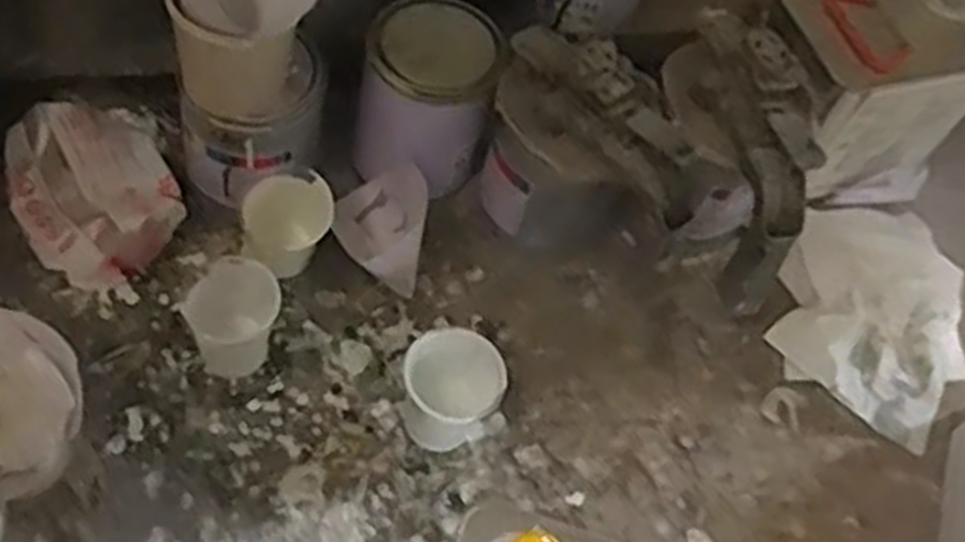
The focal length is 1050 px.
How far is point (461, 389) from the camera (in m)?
0.728
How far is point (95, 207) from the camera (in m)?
0.783
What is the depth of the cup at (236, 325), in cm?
77.1
